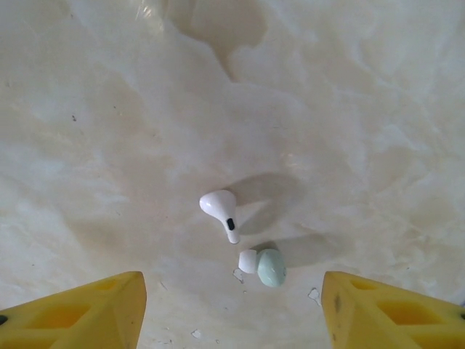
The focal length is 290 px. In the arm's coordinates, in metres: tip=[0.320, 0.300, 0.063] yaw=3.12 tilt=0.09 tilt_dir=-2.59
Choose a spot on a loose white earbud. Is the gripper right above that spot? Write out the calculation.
Loose white earbud: pixel (220, 208)
Spot straight below the gripper: (226, 214)
Offset right in the picture: about -0.003 m
Offset up in the picture: about 0.003 m
Picture right, in the arm's axes = (cos(yaw), sin(yaw)) = (cos(3.12), sin(3.12)) = (-1.000, 0.022)
Picture up, in the arm's axes = (-sin(yaw), cos(yaw)) = (-0.022, -1.000)
Move = offset right * picture right + offset up * picture up = -0.003 * (-1.000, 0.022) + 0.003 * (-0.022, -1.000) = (0.003, -0.003) m
Goal = tip + move = (0.320, 0.300) + (0.003, -0.003) = (0.323, 0.297) m
Distance to move = sqrt(0.003^2 + (-0.003)^2) = 0.004 m
Lined up (within 0.02 m)? 0.004 < 0.02, so yes
